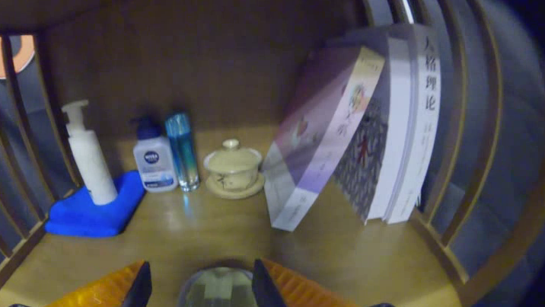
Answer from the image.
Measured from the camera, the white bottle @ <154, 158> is 308 millimetres away.
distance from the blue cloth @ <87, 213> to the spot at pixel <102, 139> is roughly 144 millimetres
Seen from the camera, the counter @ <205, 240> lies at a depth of 246 millimetres.
